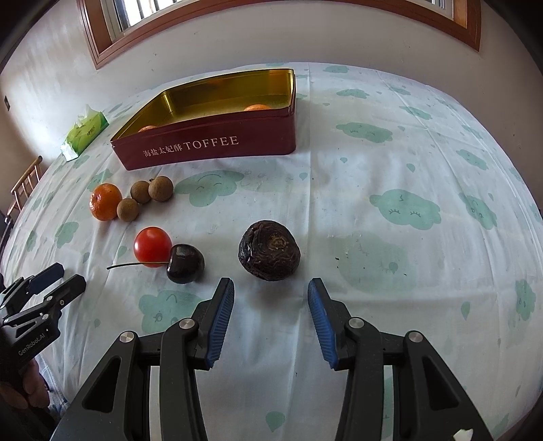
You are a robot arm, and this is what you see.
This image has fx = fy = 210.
Prompt: The point at (221, 230) and the point at (180, 306): which is further from the camera? Use a full sentence.
Response: Checking the point at (221, 230) against the point at (180, 306), the farther from the camera turns out to be the point at (221, 230).

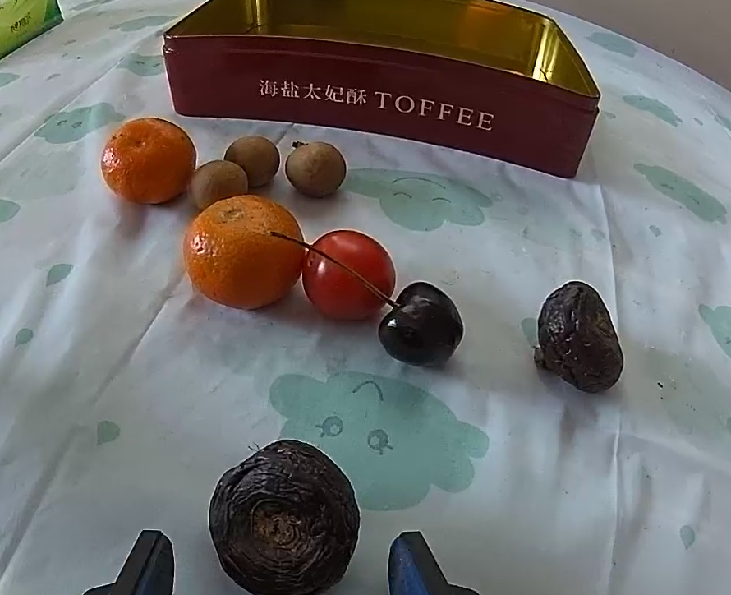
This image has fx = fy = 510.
Prompt: The point at (417, 140) and the point at (255, 514): which is further from the camera? Use a full sentence.
Response: Checking the point at (417, 140) against the point at (255, 514), the farther from the camera turns out to be the point at (417, 140).

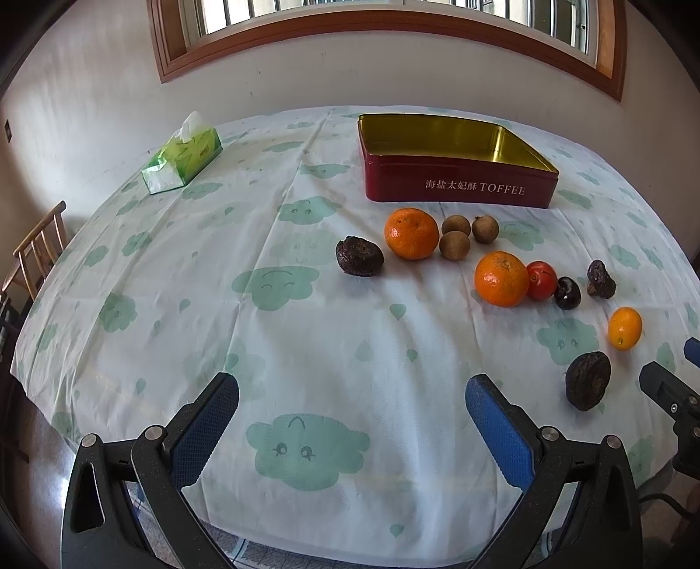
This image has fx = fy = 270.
Prompt: The point at (173, 354) and the point at (280, 136): which is further from the camera? Use a full sentence.
Response: Checking the point at (173, 354) against the point at (280, 136), the farther from the camera turns out to be the point at (280, 136).

